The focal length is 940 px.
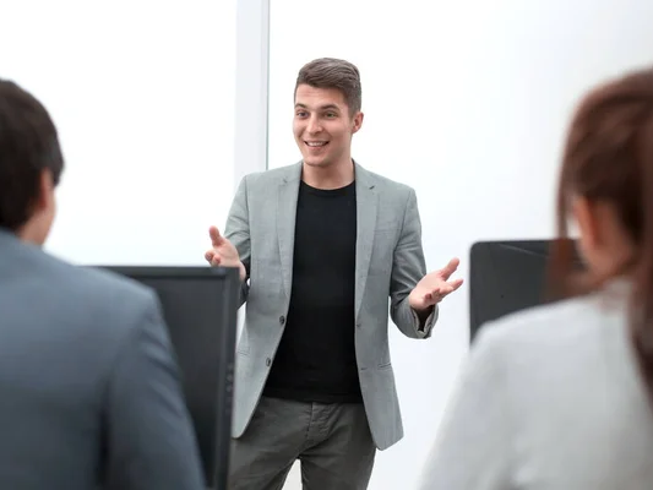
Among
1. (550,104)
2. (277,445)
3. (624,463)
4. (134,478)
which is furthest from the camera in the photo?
(550,104)

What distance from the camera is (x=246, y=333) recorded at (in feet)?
8.01

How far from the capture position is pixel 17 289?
108cm

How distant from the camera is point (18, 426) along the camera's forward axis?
104cm

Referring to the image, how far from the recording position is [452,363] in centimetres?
346

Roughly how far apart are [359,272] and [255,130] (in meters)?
1.83

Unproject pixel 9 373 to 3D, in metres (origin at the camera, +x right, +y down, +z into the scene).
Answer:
(-0.35, 0.14, 1.04)

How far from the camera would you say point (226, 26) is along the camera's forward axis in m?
4.12

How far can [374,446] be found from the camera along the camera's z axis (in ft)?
7.98

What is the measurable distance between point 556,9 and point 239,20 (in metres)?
1.50

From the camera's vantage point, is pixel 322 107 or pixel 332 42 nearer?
pixel 322 107

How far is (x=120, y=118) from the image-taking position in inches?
163

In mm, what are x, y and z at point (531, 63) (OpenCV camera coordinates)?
(692, -615, 3195)

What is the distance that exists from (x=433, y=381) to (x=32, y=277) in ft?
8.48

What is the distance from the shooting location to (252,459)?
2.36m

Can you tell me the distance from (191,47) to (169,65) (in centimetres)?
13

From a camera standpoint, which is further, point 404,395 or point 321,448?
point 404,395

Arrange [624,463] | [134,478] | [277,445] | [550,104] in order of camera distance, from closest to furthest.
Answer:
1. [624,463]
2. [134,478]
3. [277,445]
4. [550,104]

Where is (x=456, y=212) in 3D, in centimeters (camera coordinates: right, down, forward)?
(48, -12, 346)

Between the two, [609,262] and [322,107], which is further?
[322,107]

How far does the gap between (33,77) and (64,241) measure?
74cm

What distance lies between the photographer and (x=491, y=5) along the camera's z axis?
3.36 meters

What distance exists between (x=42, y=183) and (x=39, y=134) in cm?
6
